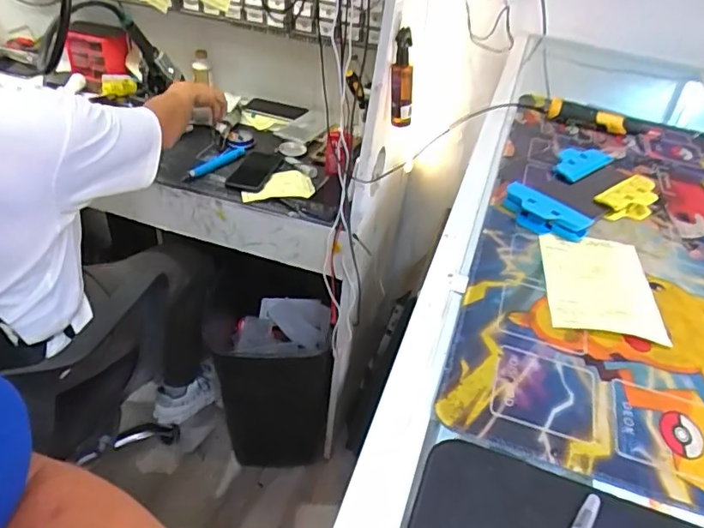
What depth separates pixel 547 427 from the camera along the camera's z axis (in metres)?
0.40

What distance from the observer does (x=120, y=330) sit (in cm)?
105.5

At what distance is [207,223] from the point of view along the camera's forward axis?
1140mm

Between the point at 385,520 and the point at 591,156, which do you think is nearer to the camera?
the point at 385,520

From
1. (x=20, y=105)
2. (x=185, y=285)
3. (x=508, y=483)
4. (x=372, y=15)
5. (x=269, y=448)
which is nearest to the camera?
(x=508, y=483)

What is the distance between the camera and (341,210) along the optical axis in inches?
41.49

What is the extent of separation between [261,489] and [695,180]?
4.045ft

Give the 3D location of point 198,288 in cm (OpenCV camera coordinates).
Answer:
(-36.9, 5.9, 132.8)

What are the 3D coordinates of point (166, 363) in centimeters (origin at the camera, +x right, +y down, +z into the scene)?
(-51.4, 27.7, 153.5)

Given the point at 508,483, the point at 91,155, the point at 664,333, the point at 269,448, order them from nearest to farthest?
the point at 508,483 → the point at 664,333 → the point at 91,155 → the point at 269,448

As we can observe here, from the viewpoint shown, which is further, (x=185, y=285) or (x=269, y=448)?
(x=269, y=448)

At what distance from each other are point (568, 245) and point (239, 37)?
0.95 metres

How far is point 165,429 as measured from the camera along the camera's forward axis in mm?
1481

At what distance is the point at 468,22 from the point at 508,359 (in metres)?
0.91

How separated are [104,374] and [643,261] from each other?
954 mm

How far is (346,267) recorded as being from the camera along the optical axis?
110.6cm

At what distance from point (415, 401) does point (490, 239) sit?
233mm

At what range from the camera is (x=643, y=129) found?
80.1 centimetres

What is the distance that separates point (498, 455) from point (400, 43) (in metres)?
0.71

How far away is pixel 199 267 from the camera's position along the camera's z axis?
1.28 metres

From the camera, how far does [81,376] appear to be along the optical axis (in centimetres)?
104.4

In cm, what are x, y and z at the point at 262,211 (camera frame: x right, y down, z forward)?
(-17.4, -10.3, 108.1)

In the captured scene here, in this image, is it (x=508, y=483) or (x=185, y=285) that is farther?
(x=185, y=285)
